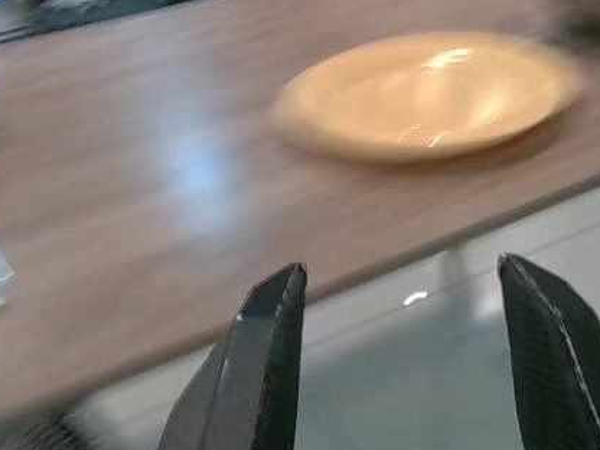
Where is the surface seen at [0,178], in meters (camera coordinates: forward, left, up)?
(0.427, 0.207, 0.033)

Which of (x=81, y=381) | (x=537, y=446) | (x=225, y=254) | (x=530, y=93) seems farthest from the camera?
(x=530, y=93)

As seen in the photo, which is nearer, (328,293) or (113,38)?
(328,293)

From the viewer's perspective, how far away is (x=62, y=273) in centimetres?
32.1

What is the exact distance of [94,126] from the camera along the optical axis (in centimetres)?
48.5

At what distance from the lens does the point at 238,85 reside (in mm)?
507

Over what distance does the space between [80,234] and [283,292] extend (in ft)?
0.925

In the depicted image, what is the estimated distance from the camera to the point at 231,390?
7.5 centimetres

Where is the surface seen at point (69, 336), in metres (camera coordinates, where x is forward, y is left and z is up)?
(0.281, 0.105, -0.051)

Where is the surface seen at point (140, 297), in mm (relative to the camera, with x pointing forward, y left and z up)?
(294, 77, -35)

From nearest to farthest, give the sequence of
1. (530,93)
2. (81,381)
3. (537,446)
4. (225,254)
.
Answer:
(537,446) < (81,381) < (225,254) < (530,93)

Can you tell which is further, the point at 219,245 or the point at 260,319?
the point at 219,245

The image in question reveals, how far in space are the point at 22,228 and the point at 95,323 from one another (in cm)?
11.3

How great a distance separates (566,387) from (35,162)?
43.9cm

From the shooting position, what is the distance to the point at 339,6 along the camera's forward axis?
0.737 m

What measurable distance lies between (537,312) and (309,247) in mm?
219

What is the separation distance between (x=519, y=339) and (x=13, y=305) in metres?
0.277

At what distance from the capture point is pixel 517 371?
0.097m

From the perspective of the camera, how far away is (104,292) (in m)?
0.303

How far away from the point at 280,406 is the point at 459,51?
0.440m

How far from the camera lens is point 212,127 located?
44.4 cm

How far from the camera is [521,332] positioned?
0.094 meters

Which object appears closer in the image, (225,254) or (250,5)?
(225,254)
